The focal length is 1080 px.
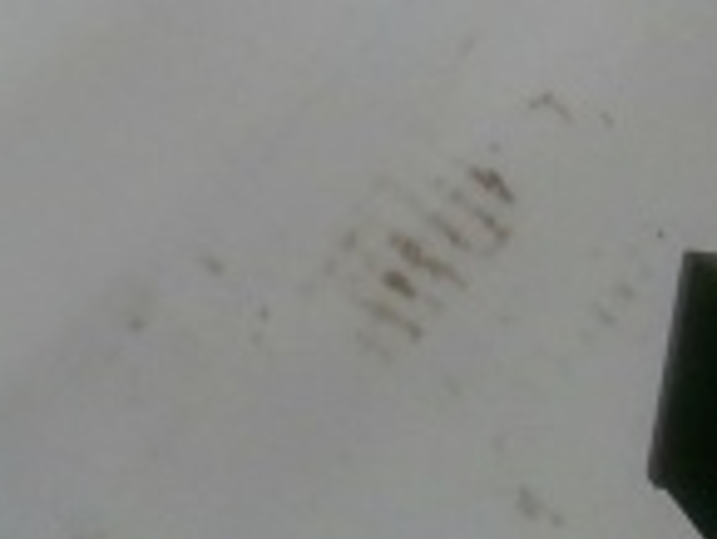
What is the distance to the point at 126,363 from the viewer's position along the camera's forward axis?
0.343 metres

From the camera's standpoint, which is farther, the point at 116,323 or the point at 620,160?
the point at 620,160

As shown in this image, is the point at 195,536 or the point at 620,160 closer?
the point at 195,536

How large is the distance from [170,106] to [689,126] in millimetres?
171

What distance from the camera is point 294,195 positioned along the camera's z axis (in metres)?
0.357

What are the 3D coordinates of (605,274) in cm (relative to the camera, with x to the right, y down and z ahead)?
(7.8, 0.2, 36.4)

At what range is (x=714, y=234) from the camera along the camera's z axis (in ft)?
1.213

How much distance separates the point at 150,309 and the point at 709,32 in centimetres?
20.7

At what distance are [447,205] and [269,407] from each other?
0.290 ft

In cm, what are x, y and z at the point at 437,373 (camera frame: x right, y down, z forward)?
(2.4, 3.3, 35.3)

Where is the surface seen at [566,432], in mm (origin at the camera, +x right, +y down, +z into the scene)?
(64, 52, 355)

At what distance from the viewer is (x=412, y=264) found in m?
0.358

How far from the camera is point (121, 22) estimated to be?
0.359m

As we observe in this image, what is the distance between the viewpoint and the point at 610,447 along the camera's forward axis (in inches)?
14.03

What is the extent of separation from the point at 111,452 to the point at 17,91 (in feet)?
0.412

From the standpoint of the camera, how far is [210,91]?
35.9 cm

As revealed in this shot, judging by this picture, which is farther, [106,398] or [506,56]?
[506,56]

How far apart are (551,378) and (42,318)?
165 mm

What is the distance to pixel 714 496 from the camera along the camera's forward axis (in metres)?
0.104

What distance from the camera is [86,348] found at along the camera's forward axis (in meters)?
0.342

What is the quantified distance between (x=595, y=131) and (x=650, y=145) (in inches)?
0.71
